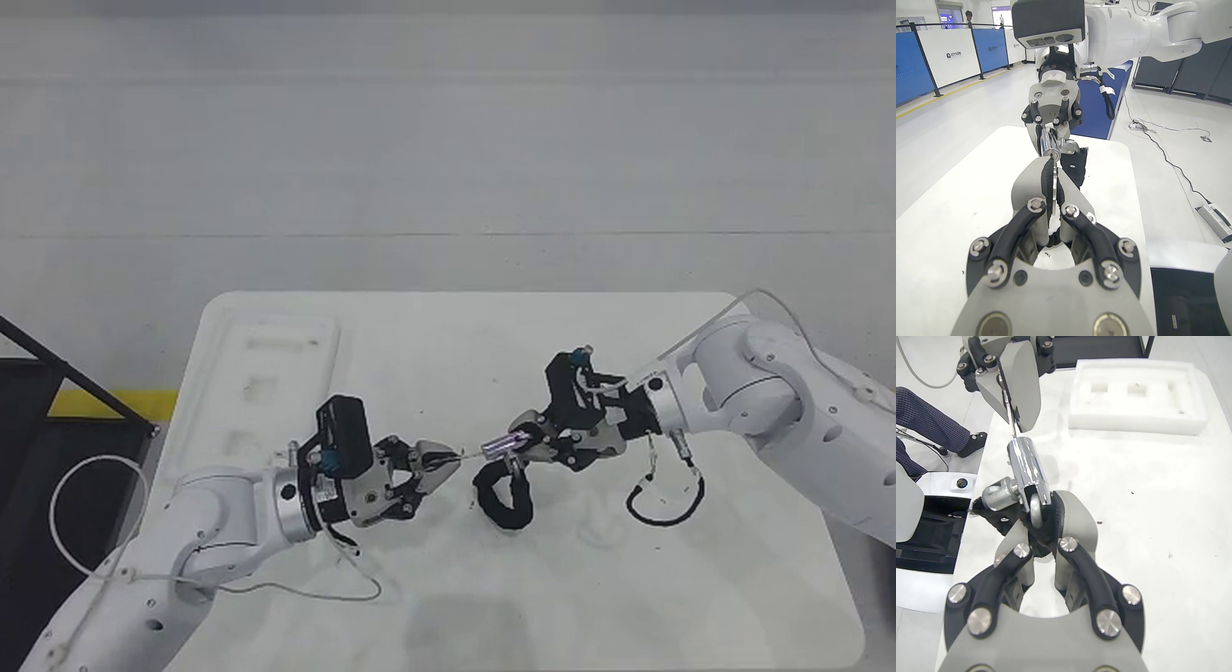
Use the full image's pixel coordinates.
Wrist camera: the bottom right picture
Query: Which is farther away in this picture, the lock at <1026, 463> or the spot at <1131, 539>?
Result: spot at <1131, 539>
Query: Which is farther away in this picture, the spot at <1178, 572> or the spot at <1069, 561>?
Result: spot at <1178, 572>
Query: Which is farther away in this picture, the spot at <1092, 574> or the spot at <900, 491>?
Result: spot at <900, 491>
